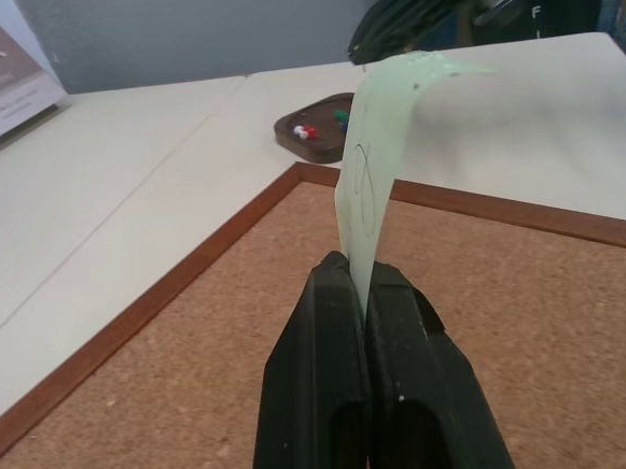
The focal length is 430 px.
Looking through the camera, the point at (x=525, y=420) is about 136 millimeters away.
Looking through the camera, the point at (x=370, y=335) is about 67 millimeters away.
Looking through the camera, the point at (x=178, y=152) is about 392 millimeters away.
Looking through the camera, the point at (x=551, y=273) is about 181 millimeters away.
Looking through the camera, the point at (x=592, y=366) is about 145 millimeters away.
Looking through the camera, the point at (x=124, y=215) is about 319 millimeters away.
